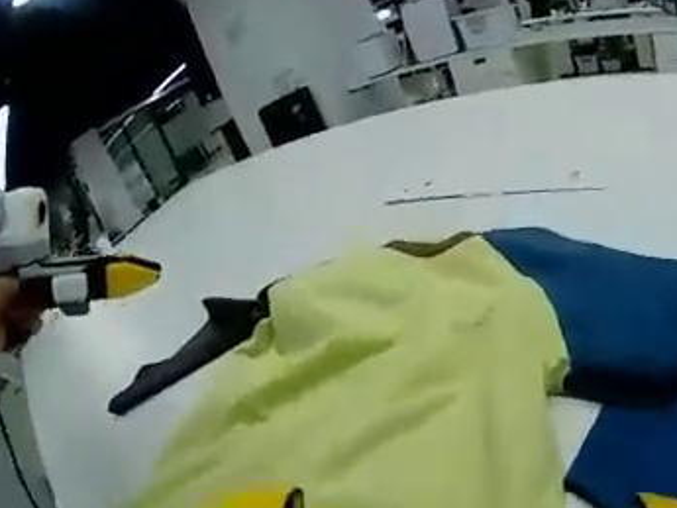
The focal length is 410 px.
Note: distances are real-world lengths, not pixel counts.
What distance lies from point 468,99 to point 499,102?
147mm

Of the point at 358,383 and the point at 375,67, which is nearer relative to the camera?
the point at 358,383

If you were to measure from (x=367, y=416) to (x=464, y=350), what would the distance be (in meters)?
0.081

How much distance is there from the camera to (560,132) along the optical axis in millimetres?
546

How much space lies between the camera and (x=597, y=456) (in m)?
0.159

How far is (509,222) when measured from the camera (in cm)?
39.1

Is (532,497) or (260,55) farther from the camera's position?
(260,55)

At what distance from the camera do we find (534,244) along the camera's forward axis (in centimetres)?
32.4

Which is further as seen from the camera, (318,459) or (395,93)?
(395,93)

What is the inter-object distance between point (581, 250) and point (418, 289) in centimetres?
14.3

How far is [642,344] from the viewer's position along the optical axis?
186 mm

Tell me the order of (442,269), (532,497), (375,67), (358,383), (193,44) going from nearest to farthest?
(532,497)
(358,383)
(442,269)
(375,67)
(193,44)

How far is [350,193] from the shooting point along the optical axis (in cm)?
67.4

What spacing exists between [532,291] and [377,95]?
2835 mm

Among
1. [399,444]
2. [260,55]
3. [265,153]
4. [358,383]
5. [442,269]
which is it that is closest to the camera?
[399,444]

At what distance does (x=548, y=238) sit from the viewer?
0.325m

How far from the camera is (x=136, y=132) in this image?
17.487ft

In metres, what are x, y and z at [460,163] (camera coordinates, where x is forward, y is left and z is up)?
(0.583, -0.174, 0.136)

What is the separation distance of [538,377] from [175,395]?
36.8 cm

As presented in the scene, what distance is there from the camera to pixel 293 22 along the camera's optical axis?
2.627 m

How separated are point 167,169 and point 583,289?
6.255 m

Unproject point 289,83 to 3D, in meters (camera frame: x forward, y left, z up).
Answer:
(2.754, 0.404, 1.194)

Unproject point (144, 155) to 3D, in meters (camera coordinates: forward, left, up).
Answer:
(5.466, 2.900, 1.447)
